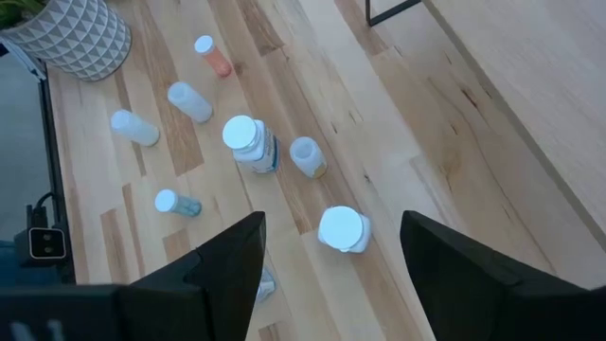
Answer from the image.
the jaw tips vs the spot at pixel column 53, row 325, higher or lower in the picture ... higher
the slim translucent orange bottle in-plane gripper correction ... left by 14.9 centimetres / up by 7.0 centimetres
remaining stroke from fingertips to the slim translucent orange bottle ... 34.3 centimetres
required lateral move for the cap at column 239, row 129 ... left
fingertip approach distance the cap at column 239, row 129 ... 23.2 centimetres
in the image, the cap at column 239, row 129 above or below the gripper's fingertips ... above
